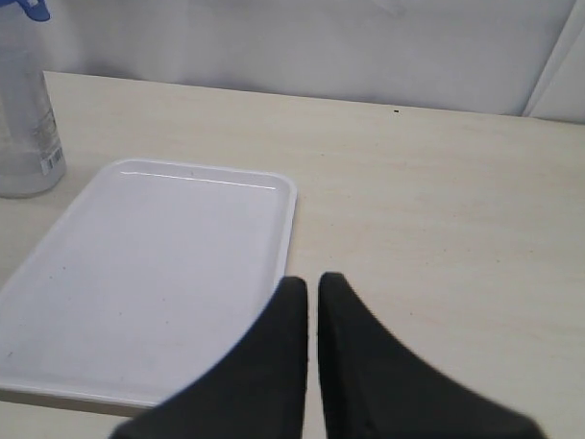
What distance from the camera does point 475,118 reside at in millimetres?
638

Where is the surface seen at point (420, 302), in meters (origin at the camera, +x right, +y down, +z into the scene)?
(0.097, 0.063, 0.363)

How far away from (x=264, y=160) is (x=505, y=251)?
254 mm

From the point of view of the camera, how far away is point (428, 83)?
64.4cm

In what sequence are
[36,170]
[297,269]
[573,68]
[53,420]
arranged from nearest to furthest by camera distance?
[53,420]
[297,269]
[36,170]
[573,68]

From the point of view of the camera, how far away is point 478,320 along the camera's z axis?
0.355 meters

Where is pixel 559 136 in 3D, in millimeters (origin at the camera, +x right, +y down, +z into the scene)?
(343, -107, 610)

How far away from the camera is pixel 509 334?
34.7 cm

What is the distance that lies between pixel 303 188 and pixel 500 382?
0.245m

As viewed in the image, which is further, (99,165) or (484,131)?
(484,131)

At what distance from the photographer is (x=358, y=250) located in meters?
0.404

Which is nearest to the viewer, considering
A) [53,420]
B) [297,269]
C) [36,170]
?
[53,420]

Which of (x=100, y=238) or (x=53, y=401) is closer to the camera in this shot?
(x=53, y=401)

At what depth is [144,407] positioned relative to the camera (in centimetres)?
25.9

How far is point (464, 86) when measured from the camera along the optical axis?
0.641 metres

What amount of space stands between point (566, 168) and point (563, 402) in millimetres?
329

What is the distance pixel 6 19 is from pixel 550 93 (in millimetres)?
623

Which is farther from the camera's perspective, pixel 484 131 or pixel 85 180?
pixel 484 131

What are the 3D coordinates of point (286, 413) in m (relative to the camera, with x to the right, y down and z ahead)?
(-0.001, 0.024, 0.059)

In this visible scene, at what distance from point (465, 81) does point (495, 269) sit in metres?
0.336

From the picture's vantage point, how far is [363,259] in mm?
396

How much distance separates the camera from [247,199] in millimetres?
448

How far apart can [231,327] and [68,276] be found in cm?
13.1
